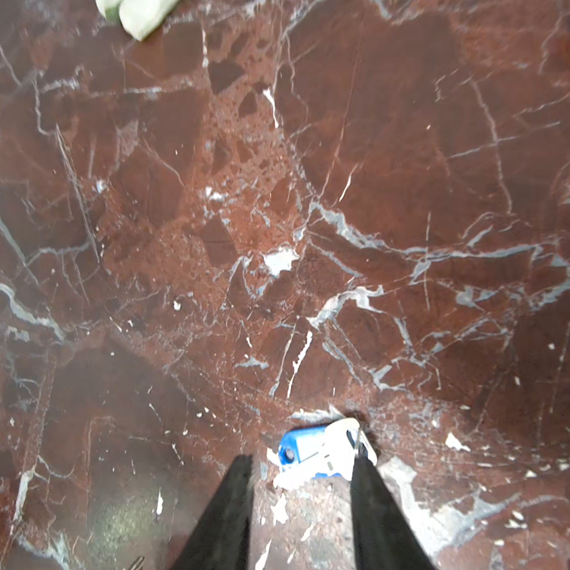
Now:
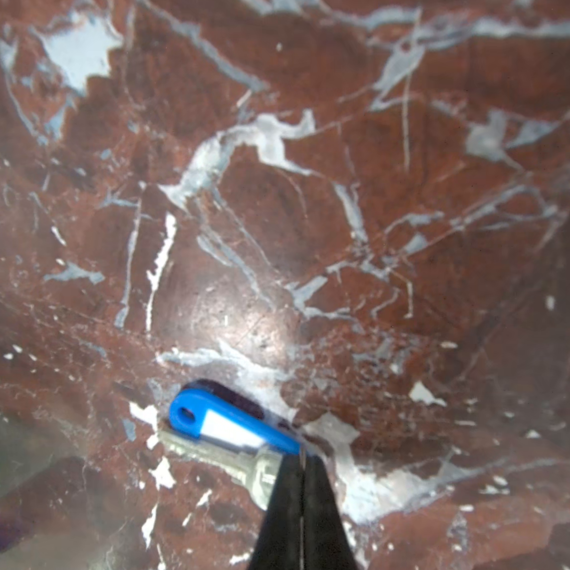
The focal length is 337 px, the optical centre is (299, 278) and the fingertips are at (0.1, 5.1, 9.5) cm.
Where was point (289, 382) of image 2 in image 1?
[370, 433]
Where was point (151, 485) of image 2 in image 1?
[270, 521]
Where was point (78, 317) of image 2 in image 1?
[248, 389]
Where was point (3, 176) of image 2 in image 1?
[229, 312]
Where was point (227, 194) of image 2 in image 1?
[340, 322]
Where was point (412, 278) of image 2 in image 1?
[437, 366]
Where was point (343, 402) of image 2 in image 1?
[404, 448]
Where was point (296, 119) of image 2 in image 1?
[375, 288]
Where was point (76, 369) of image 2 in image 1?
[238, 424]
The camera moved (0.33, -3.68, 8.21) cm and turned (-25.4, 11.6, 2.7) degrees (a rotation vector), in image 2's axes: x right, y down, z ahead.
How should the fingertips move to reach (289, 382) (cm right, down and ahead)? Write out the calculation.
In image 1: (370, 433)
Lens distortion: small
Without the rotation = (370, 433) rotated by (25.4, -11.6, -2.7) degrees = (300, 271)
Disparity in y = 271 - 382 = -111 px
Pixels from centre = 271 - 278 = -7 px
Depth = (focal length * move down - pixels from centre * move ahead) / disparity = (337 * (-3.68) - (-7) * 8.21) / (-111) = (-1240.16 - (-57.47)) / (-111) = -1182.69 / (-111) = 10.7 cm
Right of the camera: about -0.3 cm
Down from the camera: about 3.1 cm
From the fingertips = (right, down, depth) - fingertips = (-0.3, 3.1, 10.7) - (0.1, 5.1, 9.5) = (-0.4, -2.0, 1.2) cm
Is that point where the fingertips would close? no
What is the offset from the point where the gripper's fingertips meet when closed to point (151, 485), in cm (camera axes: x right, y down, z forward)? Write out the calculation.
In image 1: (270, 521)
Lens distortion: small
Without the rotation = (270, 521) rotated by (25.4, -11.6, -2.7) degrees = (217, 346)
Disparity in y = 346 - 485 = -139 px
Pixels from centre = 346 - 278 = 68 px
Depth = (focal length * move down - pixels from centre * move ahead) / disparity = (337 * (-3.68) - 68 * 8.21) / (-139) = (-1240.16 - 558.28) / (-139) = -1798.44 / (-139) = 12.9 cm
Right of the camera: about -5.6 cm
Down from the camera: about 7.4 cm
From the fingertips = (right, down, depth) - fingertips = (-5.6, 7.4, 12.9) - (0.1, 5.1, 9.5) = (-5.7, 2.3, 3.4) cm
Is that point where the fingertips would close? no
